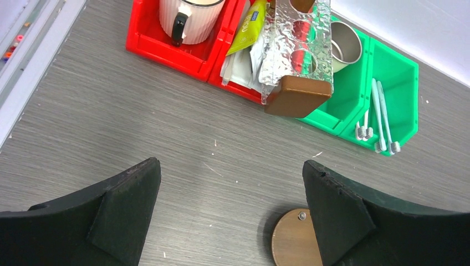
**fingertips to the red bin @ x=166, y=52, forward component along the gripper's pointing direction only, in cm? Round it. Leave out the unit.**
22

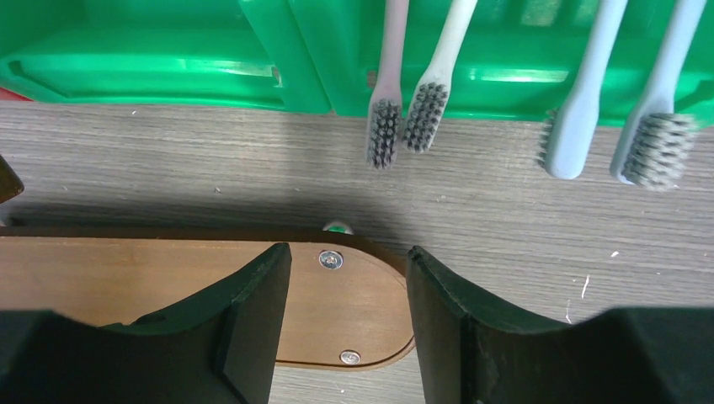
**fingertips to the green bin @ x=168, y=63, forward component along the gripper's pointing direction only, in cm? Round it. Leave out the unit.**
3

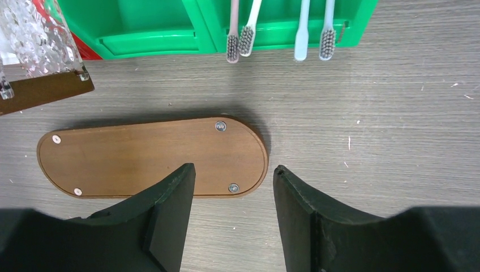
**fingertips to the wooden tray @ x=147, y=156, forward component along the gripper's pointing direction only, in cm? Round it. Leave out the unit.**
9

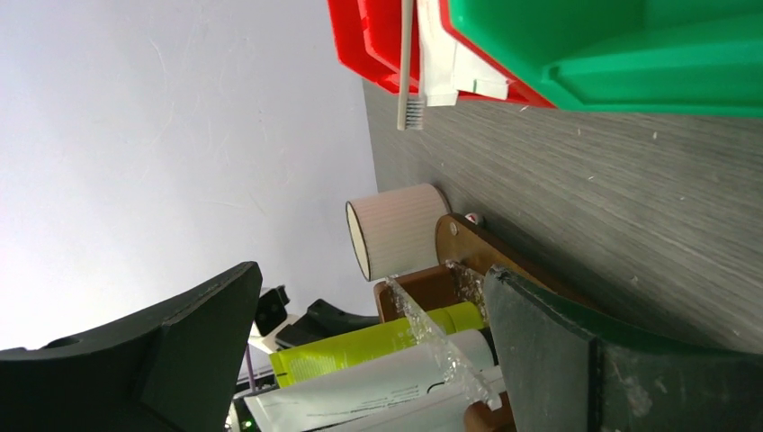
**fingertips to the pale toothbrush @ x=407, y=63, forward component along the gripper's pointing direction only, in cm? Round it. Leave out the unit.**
14

